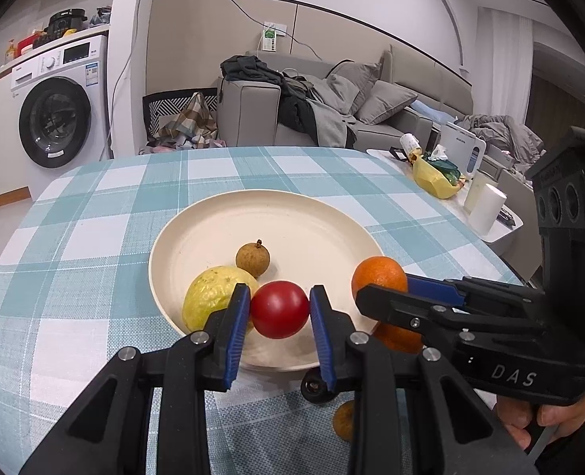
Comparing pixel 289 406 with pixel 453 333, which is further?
pixel 289 406

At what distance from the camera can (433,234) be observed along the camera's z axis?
305mm

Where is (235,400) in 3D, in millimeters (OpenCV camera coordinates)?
(-33, 100, 123)

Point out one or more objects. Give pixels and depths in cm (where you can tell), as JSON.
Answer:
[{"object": "yellow fruit", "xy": [210, 296], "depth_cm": 12.6}, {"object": "red tomato", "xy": [279, 310], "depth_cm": 11.5}, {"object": "cream plate", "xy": [286, 224], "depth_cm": 26.0}, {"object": "grey sofa", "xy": [373, 136], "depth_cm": 124.8}, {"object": "yellow bag", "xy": [436, 177], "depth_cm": 60.2}, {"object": "low side table", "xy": [501, 231]}]

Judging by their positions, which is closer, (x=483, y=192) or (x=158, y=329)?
(x=158, y=329)

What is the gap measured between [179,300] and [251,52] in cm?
168.0

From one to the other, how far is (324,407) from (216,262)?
144 mm

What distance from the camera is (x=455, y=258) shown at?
26.8 centimetres

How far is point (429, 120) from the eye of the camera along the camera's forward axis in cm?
137.2

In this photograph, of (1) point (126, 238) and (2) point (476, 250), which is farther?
(2) point (476, 250)

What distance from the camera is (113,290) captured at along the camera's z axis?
16.2cm

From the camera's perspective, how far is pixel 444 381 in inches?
2.23

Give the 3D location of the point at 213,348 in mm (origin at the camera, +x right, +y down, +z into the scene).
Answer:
(-27, 39, 77)

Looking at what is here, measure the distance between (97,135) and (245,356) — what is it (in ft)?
4.16

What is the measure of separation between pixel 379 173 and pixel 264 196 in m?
0.28

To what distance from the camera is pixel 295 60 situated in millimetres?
1372

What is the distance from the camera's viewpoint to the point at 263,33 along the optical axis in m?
1.21

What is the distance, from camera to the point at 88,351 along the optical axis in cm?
11.5
